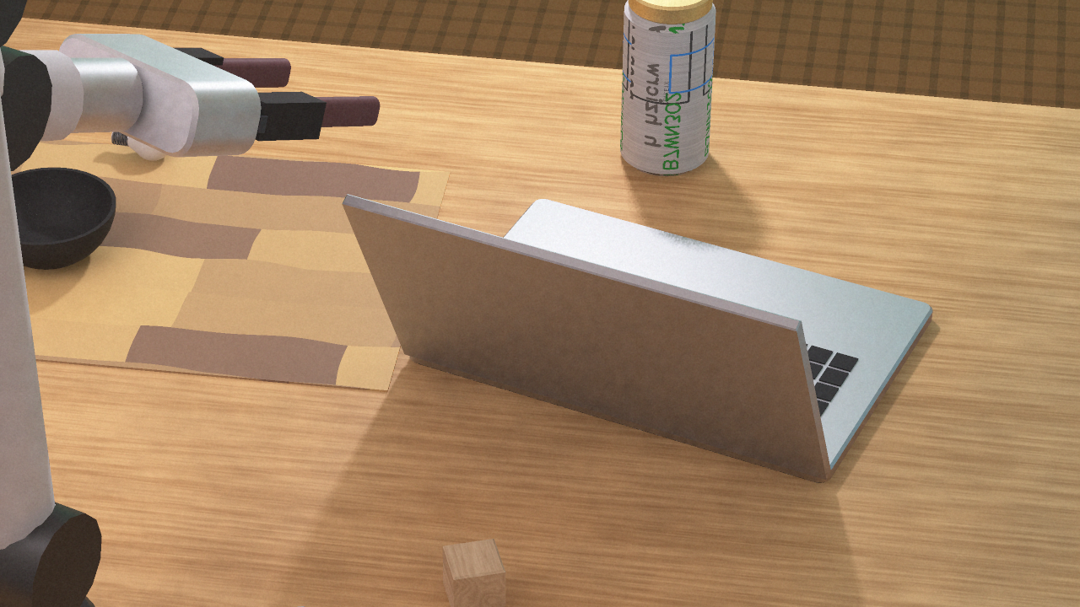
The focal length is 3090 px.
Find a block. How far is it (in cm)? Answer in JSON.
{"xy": [474, 574], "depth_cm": 193.2}
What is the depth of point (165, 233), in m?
2.289
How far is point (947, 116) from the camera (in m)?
2.435
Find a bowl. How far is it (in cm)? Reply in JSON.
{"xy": [61, 215], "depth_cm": 229.0}
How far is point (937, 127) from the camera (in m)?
2.421
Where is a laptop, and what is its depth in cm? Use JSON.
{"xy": [645, 329], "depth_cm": 197.3}
